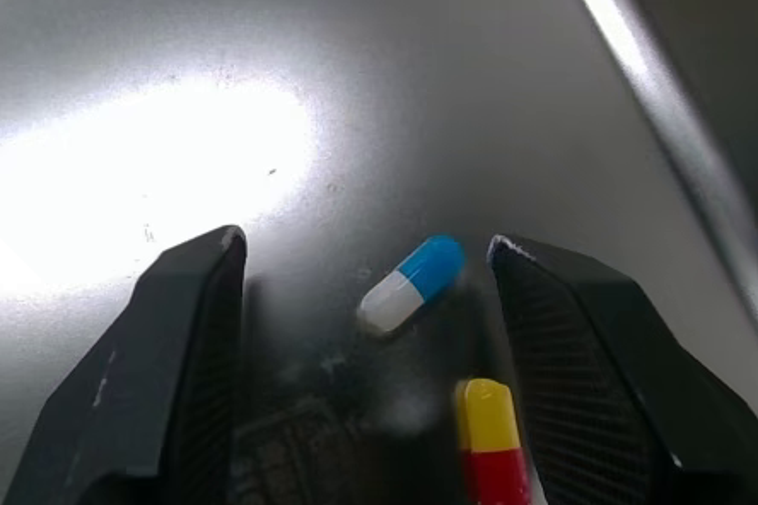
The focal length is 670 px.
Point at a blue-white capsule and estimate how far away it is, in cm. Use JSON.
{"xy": [413, 285], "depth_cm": 11.2}
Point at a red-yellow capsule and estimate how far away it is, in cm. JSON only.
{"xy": [494, 444], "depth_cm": 10.1}
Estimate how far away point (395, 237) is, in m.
0.118
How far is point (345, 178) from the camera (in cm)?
12.0
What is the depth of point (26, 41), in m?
0.126
